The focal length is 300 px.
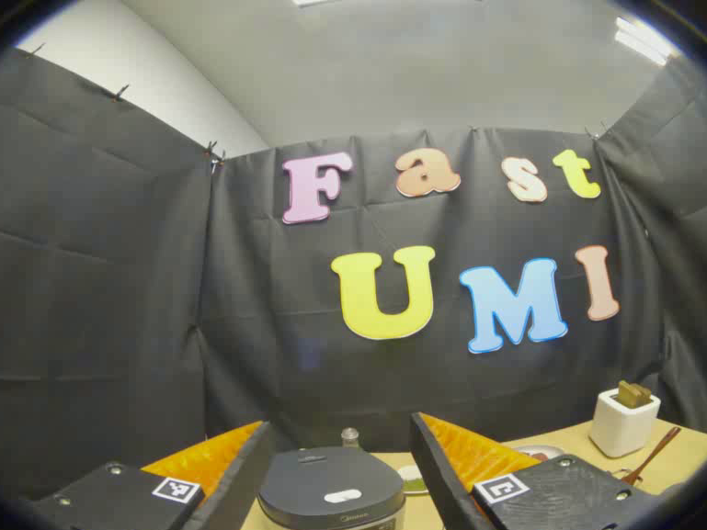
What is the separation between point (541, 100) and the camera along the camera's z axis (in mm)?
1985

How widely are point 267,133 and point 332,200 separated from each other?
8.537ft

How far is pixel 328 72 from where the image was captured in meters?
2.111

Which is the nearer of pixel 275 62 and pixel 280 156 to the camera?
pixel 280 156

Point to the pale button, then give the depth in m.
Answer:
(342, 497), 0.287 m

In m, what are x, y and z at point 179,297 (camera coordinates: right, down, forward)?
(-0.655, 0.133, 0.963)

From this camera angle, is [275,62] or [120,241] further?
[275,62]

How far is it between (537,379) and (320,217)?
1047mm

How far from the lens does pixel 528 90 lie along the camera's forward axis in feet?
6.283

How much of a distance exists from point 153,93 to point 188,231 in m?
1.354

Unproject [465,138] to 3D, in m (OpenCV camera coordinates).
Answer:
(0.512, -0.656, 1.151)

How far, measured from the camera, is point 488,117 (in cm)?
246.1

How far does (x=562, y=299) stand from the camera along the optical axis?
85.0 cm

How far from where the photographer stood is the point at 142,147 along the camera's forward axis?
875 millimetres

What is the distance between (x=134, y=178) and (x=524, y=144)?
1.652 meters

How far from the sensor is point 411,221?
41.27 inches

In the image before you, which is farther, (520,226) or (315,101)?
(315,101)

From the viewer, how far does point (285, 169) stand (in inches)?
48.21
